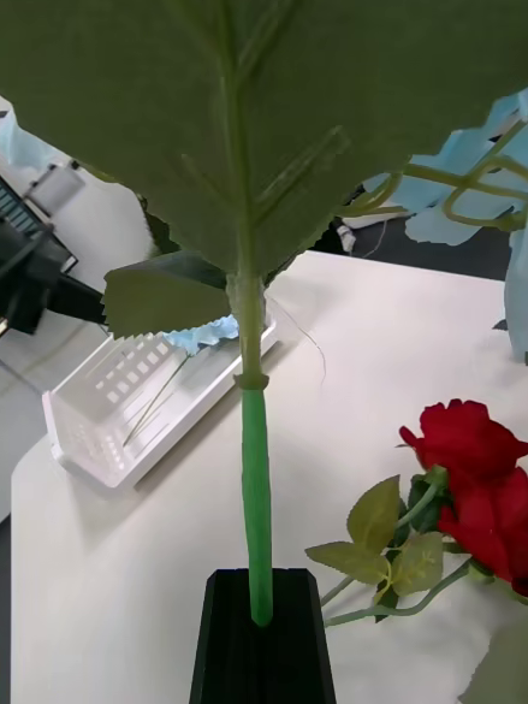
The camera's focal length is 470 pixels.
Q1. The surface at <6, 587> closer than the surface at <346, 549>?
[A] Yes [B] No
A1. [B]

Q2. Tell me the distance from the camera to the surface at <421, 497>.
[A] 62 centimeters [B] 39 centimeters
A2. [B]

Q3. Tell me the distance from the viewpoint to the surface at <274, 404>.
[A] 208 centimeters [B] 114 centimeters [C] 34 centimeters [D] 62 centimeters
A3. [D]

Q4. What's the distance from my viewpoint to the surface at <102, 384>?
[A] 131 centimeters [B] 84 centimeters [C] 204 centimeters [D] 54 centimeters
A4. [B]

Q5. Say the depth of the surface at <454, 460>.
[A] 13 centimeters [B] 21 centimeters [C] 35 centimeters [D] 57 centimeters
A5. [C]

